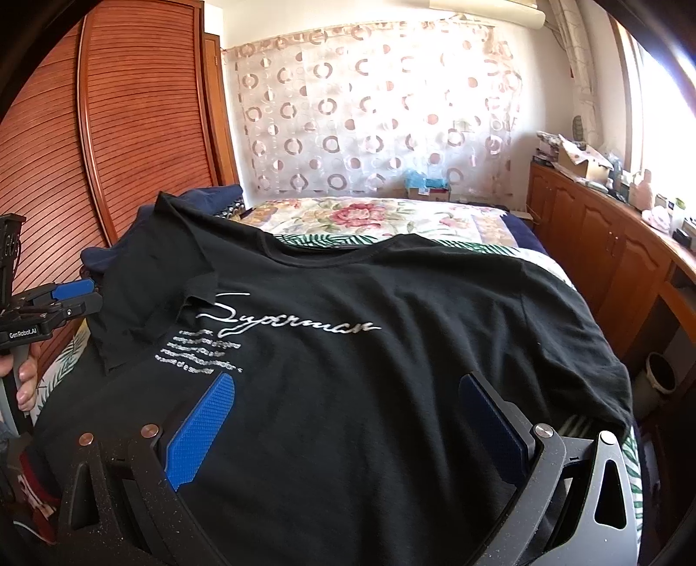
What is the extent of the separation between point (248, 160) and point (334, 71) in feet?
3.41

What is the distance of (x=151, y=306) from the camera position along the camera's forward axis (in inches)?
10.14

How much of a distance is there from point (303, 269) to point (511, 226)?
1.12 m

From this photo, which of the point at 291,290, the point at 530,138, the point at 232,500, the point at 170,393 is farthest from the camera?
the point at 530,138

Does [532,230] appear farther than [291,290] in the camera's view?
Yes

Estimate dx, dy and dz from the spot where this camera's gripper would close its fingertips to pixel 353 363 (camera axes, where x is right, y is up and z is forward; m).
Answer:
(0.002, -0.016, 0.075)

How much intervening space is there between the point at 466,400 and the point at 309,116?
7.008ft

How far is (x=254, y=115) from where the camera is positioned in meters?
1.73

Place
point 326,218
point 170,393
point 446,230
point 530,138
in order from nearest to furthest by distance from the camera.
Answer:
point 170,393 < point 446,230 < point 326,218 < point 530,138

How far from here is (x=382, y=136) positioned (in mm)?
1698

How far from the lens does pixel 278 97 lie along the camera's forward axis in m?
1.62

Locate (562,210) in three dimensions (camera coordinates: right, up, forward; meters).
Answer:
(1.303, 0.521, 1.193)

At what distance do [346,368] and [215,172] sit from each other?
1.38 m

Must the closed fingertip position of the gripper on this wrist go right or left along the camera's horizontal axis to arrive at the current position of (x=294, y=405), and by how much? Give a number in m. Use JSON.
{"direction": "left", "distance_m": 0.040}

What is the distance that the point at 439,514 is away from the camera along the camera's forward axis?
4.27 inches

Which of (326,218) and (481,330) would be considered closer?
(481,330)

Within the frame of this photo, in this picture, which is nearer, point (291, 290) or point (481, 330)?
point (481, 330)

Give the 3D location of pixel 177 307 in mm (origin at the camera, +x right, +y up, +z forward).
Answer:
(-194, -14, 262)

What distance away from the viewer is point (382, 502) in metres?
0.12

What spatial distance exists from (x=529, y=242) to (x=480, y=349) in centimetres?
98.6

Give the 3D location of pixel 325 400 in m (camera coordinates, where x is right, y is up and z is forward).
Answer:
(-0.016, -0.075, 0.183)

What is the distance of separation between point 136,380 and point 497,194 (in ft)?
7.21

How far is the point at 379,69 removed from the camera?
4.520 ft

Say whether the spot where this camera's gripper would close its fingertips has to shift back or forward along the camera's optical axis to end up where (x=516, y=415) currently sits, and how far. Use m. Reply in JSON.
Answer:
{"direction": "back", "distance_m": 0.055}

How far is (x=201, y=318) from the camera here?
0.26 m

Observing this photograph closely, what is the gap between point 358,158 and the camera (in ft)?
6.04

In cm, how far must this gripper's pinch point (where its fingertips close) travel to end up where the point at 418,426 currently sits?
6.8
